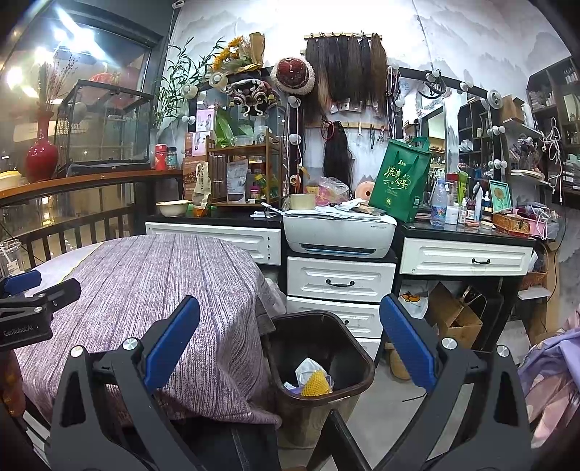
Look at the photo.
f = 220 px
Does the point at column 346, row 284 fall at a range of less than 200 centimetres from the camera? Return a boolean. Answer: True
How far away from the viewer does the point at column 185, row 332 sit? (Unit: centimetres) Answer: It's about 9.1 centimetres away.
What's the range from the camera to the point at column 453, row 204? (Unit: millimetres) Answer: Roughly 934 millimetres.
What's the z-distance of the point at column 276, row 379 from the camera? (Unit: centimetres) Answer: Around 37.3 centimetres.
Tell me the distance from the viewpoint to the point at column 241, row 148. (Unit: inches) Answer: Its depth is about 39.7 inches.
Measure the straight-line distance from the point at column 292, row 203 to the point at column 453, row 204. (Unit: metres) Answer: I'd say 0.844 metres.
